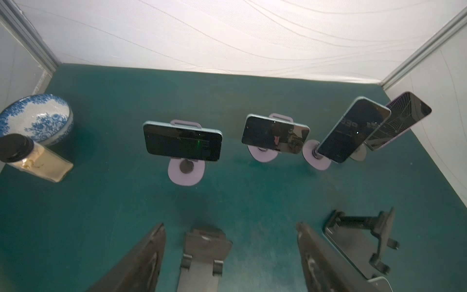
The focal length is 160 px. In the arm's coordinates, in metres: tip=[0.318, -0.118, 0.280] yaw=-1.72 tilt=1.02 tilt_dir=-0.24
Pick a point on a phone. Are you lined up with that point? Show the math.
Phone: pixel (365, 116)
Where the gripper would land if lowered vertically: (213, 241)
Error right in the picture ≈ 0.303 m
Error up in the picture ≈ 0.206 m
Picture right, in the arm's axes = (cos(yaw), sin(yaw)) = (cos(-1.72), sin(-1.72)) = (-0.149, -0.989)
Picture up, in the arm's axes = (-sin(yaw), cos(yaw)) = (0.989, -0.149)
Move = error right * picture right + error up * picture up = 0.303 * (-0.149, -0.989) + 0.206 * (0.989, -0.149) = (0.159, -0.330) m
Target = tip + move = (0.318, -0.118) + (0.159, -0.330) = (0.477, -0.448) m
Length of the move = sqrt(0.159^2 + (-0.330)^2) = 0.366 m
Lined up (within 0.02 m)? 0.366 >= 0.02, so no
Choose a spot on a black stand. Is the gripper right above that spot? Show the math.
Black stand: pixel (349, 239)
Where the gripper would land if lowered vertically: (213, 241)
Error right in the picture ≈ 0.311 m
Error up in the picture ≈ 0.003 m
Picture right, in the arm's axes = (cos(yaw), sin(yaw)) = (cos(-1.72), sin(-1.72)) = (-0.149, -0.989)
Picture up, in the arm's axes = (-sin(yaw), cos(yaw)) = (0.989, -0.149)
Move = error right * picture right + error up * picture up = 0.311 * (-0.149, -0.989) + 0.003 * (0.989, -0.149) = (-0.043, -0.308) m
Target = tip + move = (0.318, -0.118) + (-0.043, -0.308) = (0.275, -0.426) m
Length of the move = sqrt((-0.043)^2 + (-0.308)^2) = 0.311 m
Lined up (within 0.02 m)? 0.311 >= 0.02, so no
